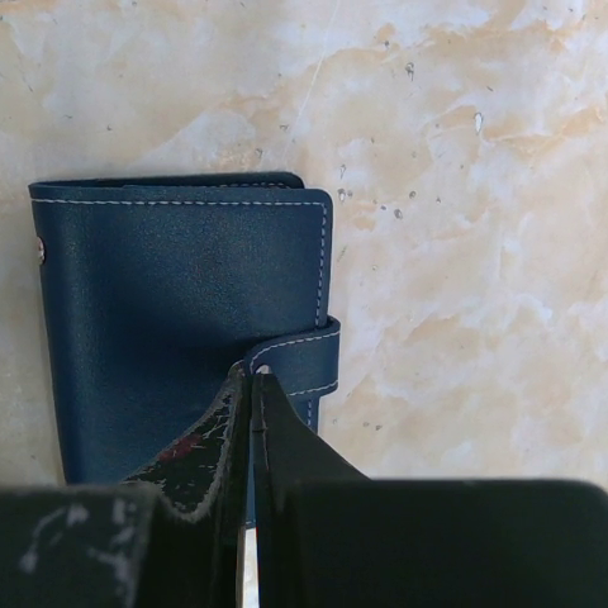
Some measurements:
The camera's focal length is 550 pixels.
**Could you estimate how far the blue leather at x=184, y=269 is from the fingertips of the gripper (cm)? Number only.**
3.6

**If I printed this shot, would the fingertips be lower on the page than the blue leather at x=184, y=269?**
yes

